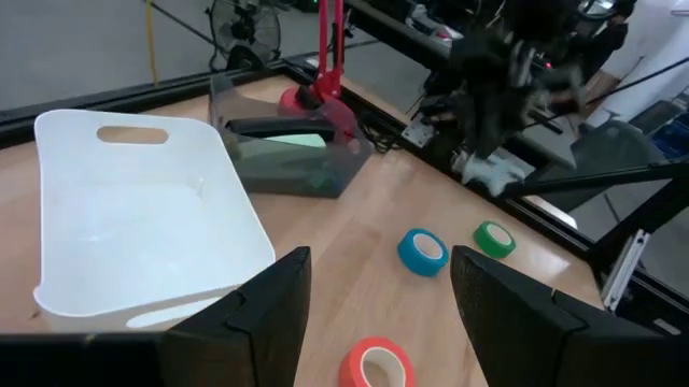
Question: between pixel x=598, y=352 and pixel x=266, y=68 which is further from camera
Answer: Pixel x=266, y=68, by depth.

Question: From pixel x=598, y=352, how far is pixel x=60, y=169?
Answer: That's roughly 381 mm.

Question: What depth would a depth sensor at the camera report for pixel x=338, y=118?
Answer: Maybe 531 mm.

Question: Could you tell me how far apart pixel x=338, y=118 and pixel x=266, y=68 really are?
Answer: Somewhere around 236 mm.

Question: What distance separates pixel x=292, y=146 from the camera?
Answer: Close to 393 mm.

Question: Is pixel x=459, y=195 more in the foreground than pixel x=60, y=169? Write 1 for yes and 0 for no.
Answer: 0

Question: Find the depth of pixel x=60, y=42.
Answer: Maybe 2073 mm.

